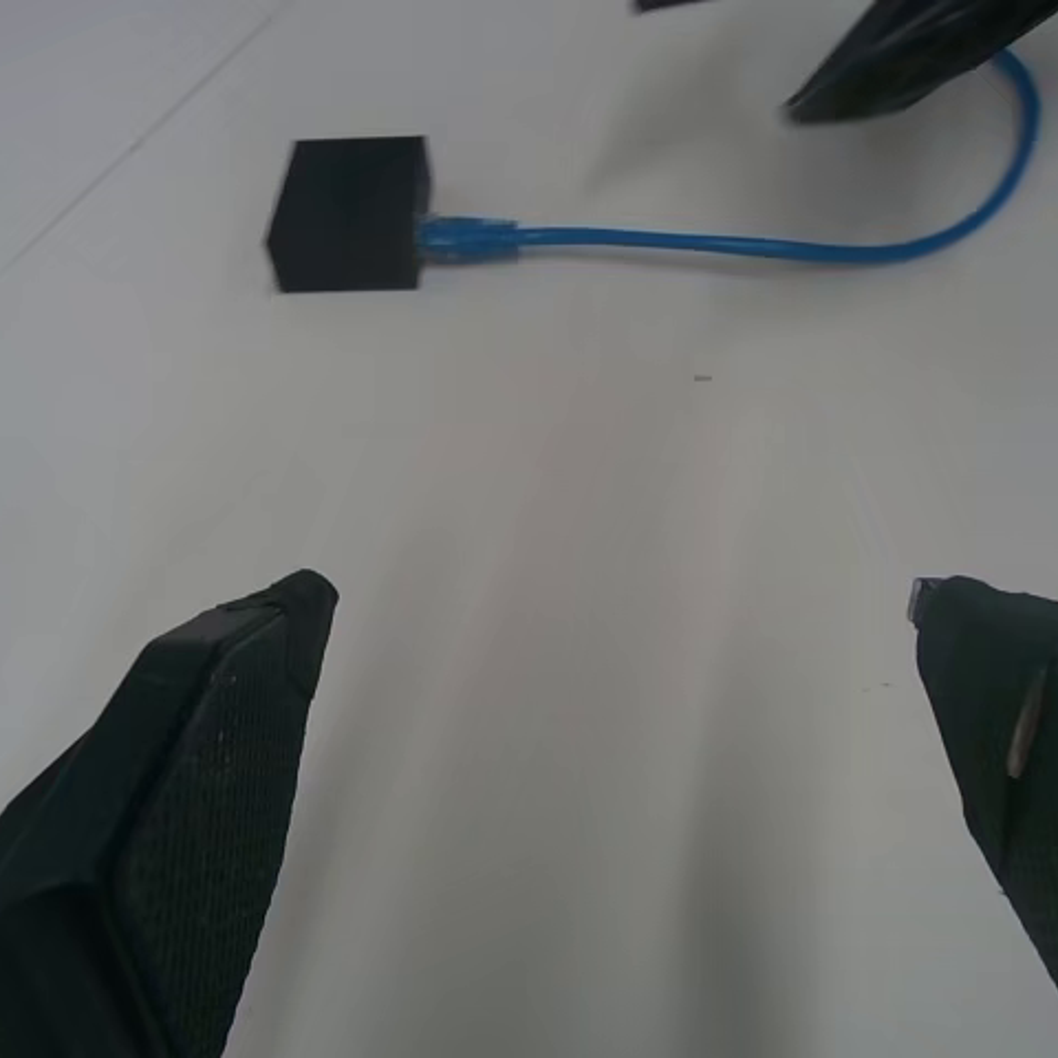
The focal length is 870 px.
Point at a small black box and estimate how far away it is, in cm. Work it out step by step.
Location: (355, 197)
Endpoints: (271, 216), (423, 212)
Size in pixels = √((423 − 271)² + (216 − 212)²) = 152 px
Real size ≈ 4.5 cm
Depth = focal length × real size / size in pixels = 870 × 4.5 / 152 = 25.8 cm
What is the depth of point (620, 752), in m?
0.178
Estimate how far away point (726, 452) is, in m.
0.219
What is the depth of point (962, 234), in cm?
25.6
